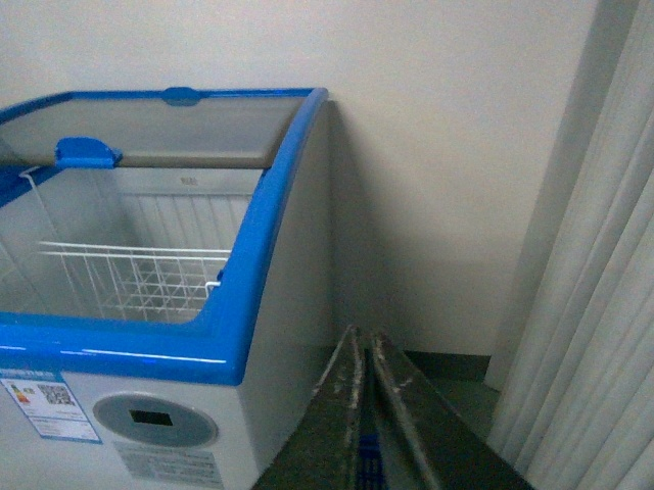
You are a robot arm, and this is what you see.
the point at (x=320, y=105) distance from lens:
68cm.
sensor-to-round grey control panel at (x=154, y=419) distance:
34cm.
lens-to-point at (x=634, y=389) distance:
46cm.
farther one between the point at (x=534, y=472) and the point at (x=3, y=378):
The point at (x=534, y=472).
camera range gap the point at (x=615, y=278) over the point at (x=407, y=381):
43cm.
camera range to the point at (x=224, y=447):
35cm.
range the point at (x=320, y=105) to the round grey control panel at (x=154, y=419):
53cm.
